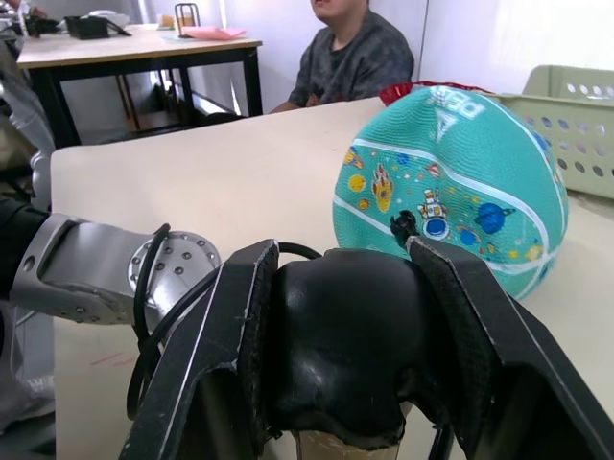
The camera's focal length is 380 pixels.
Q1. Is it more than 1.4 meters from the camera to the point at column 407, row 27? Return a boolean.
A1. False

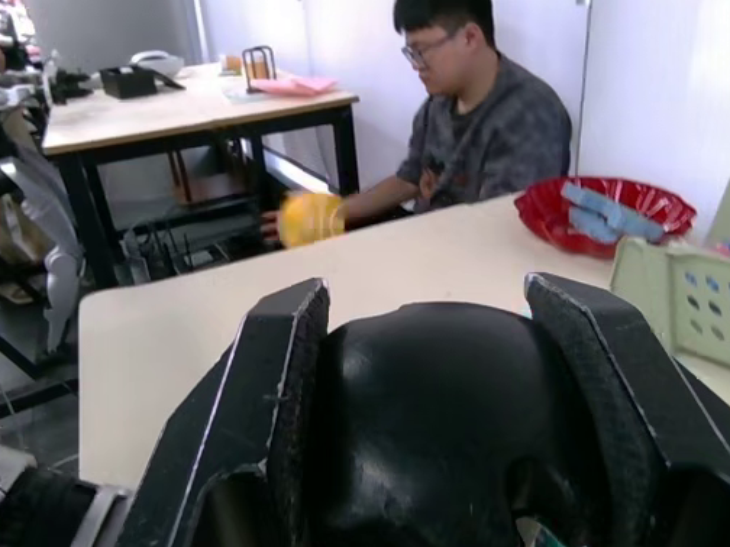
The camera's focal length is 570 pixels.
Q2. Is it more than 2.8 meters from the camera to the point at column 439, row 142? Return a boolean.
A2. False

